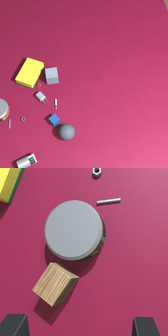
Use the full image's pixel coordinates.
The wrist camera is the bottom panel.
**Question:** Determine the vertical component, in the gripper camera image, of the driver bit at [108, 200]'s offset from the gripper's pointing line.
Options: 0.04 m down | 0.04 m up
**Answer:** 0.04 m up

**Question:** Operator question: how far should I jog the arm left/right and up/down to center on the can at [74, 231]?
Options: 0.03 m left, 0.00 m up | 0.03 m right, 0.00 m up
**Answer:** 0.03 m left, 0.00 m up

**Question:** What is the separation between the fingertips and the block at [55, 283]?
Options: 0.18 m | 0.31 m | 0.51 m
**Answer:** 0.18 m

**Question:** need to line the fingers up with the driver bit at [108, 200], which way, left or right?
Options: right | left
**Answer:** right

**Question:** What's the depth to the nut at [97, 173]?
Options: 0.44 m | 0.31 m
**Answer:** 0.31 m

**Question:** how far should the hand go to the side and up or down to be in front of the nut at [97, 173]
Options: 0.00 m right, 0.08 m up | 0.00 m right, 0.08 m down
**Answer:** 0.00 m right, 0.08 m up

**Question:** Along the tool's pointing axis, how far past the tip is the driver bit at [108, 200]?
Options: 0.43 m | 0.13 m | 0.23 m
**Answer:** 0.23 m

